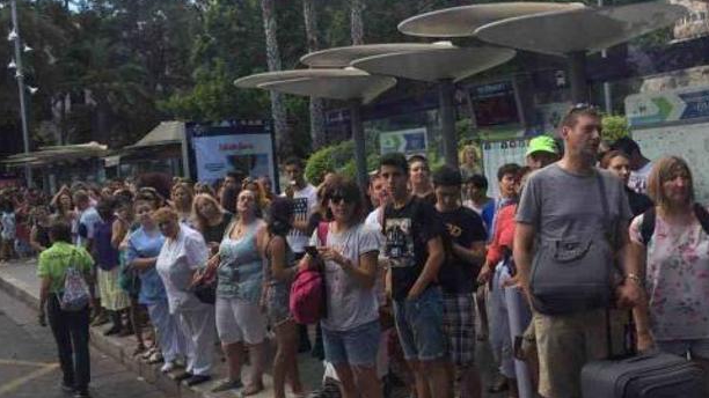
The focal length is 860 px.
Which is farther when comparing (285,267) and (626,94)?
(626,94)

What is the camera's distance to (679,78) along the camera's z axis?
7253 mm

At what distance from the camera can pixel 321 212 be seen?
6120 millimetres

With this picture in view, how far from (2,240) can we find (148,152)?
19.4ft

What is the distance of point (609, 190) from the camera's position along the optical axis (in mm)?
3863

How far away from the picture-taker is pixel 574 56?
24.8 ft

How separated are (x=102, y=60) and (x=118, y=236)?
4069 cm

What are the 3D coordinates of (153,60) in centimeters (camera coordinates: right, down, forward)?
(-1249, -863, 5389)

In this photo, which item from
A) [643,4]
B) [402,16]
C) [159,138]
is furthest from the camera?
[402,16]

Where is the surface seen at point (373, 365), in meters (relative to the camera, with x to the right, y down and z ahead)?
(0.11, 0.95, 4.96)

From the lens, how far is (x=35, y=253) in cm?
2123

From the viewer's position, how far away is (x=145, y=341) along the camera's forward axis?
9.31 metres

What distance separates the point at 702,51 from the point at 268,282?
12.8ft

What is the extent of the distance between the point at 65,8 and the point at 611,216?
133 ft

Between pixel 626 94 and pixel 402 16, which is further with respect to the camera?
pixel 402 16

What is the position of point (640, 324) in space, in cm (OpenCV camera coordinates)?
(135, 60, 404)

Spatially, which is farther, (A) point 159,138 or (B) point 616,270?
(A) point 159,138

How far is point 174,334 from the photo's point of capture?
7885mm

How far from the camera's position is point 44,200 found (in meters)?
24.7

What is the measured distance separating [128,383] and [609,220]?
5.75 meters

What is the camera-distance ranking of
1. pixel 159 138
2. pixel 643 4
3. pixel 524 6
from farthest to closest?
pixel 159 138
pixel 524 6
pixel 643 4

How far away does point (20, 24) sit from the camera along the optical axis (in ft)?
96.8

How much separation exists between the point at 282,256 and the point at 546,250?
2.34 m
